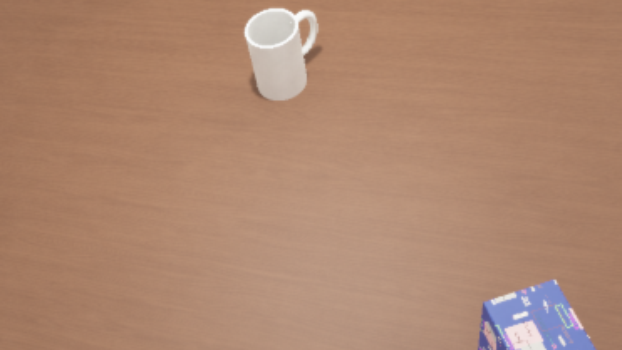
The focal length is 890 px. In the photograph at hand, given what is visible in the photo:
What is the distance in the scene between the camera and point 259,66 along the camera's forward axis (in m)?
1.166

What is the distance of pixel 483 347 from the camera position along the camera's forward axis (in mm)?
835

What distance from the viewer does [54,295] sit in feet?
3.509

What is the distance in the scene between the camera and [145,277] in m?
1.071

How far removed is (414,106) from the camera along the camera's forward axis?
3.861ft

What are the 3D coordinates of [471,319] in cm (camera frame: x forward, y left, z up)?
(99.6, -17.0, -15.6)

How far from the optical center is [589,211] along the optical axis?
3.476ft

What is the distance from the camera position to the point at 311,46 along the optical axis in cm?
122.3

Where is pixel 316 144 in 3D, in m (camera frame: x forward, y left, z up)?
(1.160, -0.005, 0.038)

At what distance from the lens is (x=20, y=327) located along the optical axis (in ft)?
3.436

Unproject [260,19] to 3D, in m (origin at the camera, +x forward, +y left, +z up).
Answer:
(1.172, 0.066, 0.199)

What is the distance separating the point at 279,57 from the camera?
1.145 m
